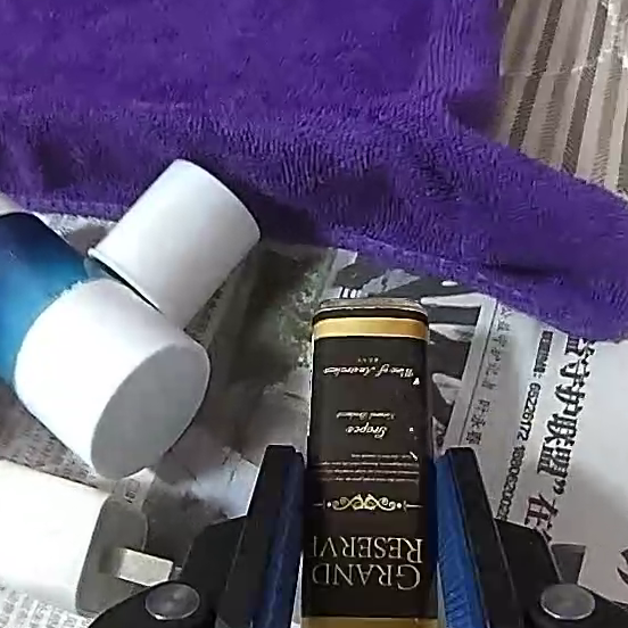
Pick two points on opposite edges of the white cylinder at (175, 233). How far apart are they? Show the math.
True size ~ 2.7 cm
Opposite edges: (137, 201), (227, 278)
Apparent size = sqrt((227 - 137)**2 + (278 - 201)**2) = 118 px
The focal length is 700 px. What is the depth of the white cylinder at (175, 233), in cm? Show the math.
Depth = focal length * true size / apparent size = 700 * 2.7 / 118 = 16.0 cm
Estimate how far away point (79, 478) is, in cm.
15.2
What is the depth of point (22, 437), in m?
0.157
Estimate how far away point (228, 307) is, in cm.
17.0
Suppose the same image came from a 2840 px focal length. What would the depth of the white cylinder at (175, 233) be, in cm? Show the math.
Depth = focal length * true size / apparent size = 2840 * 2.7 / 118 = 65.0 cm
